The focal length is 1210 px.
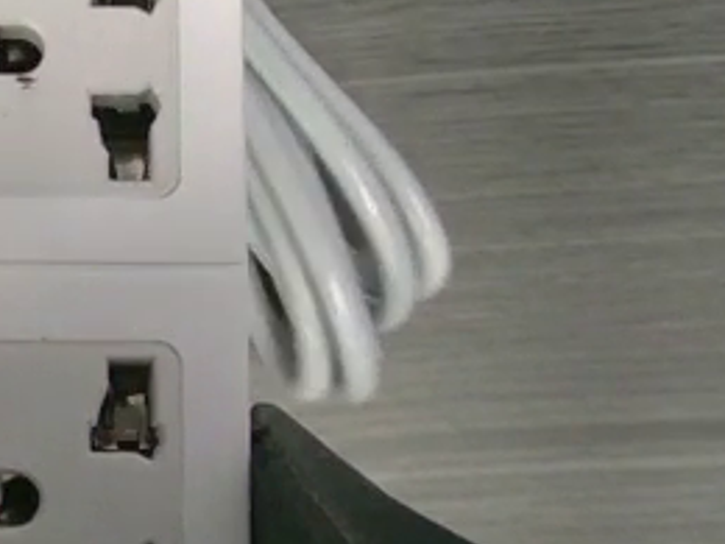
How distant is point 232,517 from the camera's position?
0.131 metres

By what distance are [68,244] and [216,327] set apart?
1.9 cm

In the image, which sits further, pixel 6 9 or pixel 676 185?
pixel 676 185

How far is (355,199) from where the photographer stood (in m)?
0.218

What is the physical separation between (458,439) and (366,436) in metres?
0.021

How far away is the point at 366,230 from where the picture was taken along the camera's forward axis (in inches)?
8.68

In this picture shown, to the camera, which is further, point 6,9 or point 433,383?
point 433,383

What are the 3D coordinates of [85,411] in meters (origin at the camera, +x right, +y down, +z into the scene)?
(-0.030, 0.015, 0.128)

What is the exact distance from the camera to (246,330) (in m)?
0.135

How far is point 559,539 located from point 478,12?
0.122 metres

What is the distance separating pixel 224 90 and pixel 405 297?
9.3 cm

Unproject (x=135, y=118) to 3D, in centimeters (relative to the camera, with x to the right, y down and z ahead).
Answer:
(-2.6, -1.8, 13.8)

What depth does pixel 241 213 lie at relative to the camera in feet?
0.449

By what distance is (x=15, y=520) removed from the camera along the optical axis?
0.125m

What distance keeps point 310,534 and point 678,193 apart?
0.669 ft

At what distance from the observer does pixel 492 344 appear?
290mm

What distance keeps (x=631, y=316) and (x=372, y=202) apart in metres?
0.098

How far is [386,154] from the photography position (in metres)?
0.221

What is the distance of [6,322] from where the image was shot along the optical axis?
0.128 meters

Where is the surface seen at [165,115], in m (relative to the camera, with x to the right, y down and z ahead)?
(-0.022, -0.018, 0.137)
